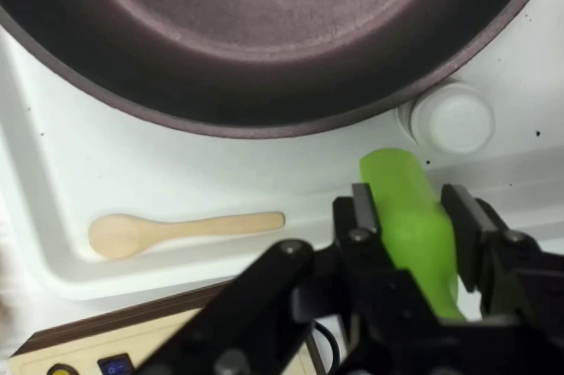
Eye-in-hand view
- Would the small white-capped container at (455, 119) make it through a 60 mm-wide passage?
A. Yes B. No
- A.
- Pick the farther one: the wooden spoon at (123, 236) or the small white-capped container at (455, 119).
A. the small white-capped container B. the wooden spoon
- B.
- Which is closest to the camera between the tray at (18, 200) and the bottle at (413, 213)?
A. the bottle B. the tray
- A.
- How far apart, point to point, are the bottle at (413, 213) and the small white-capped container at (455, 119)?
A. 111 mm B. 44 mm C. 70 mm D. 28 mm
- C.
